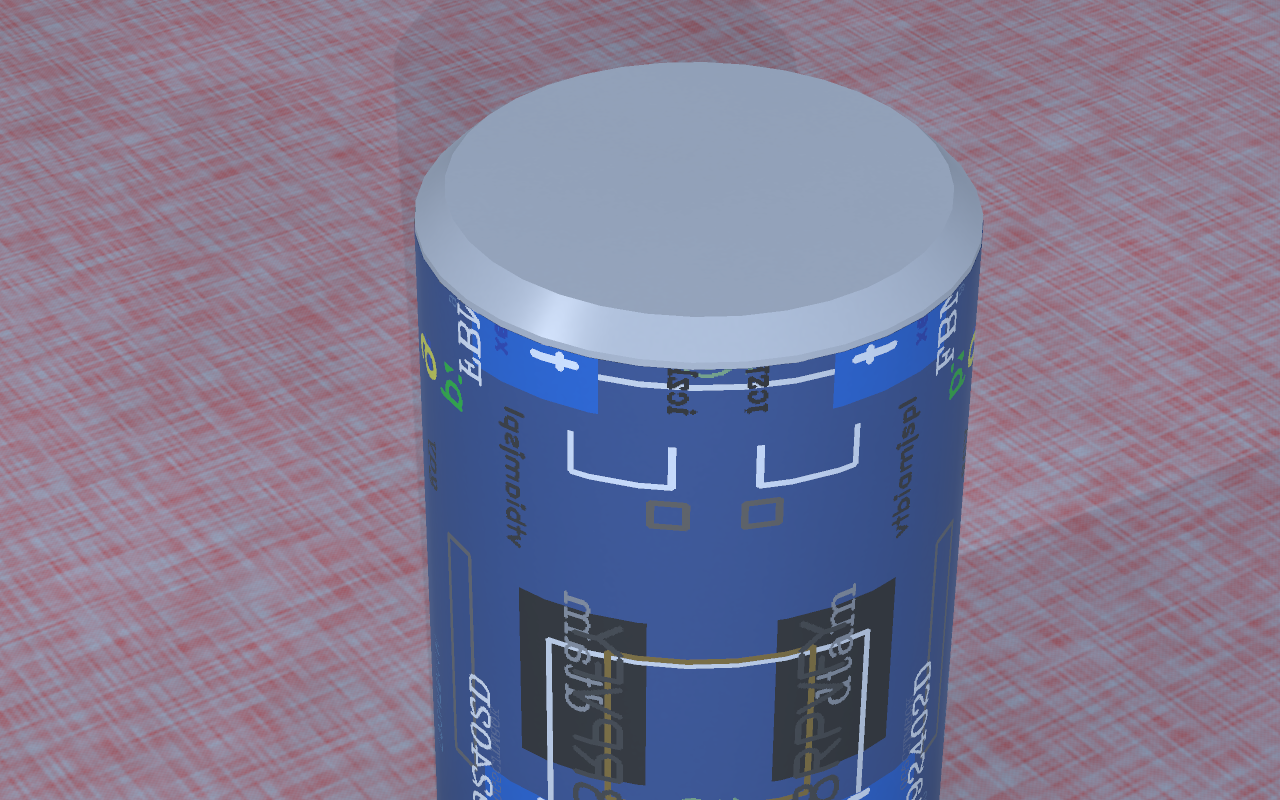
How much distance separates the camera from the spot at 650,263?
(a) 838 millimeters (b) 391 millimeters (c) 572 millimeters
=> (b)
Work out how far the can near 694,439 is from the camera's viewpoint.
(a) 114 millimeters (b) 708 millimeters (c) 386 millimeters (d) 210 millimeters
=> (c)
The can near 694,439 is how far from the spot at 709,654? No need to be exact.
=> 34 millimeters
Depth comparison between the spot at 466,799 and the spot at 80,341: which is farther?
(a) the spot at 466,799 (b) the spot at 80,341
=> (b)
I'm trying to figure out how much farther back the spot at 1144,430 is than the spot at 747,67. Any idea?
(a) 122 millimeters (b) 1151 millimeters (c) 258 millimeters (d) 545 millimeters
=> (a)
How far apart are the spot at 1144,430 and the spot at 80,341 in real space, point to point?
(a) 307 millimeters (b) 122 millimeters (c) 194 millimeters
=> (c)
